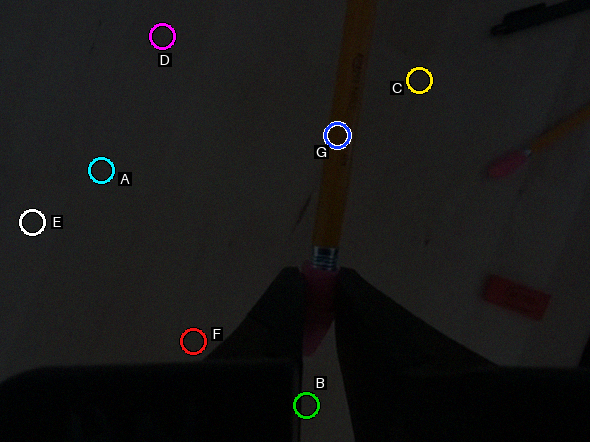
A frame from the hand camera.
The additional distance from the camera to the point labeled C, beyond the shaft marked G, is 178 millimeters.
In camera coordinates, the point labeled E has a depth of 250 millimeters.
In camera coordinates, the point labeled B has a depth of 272 millimeters.
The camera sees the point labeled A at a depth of 254 millimeters.
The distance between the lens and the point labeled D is 255 millimeters.
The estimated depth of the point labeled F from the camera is 263 millimeters.
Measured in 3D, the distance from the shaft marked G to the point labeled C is 207 millimeters.
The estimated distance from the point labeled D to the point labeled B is 265 millimeters.
